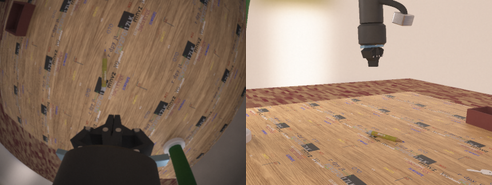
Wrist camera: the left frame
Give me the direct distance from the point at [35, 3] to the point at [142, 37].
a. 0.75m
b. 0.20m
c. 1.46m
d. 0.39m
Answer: d
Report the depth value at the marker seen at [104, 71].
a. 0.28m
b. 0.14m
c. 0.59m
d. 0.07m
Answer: a
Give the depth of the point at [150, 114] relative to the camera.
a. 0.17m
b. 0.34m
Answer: b
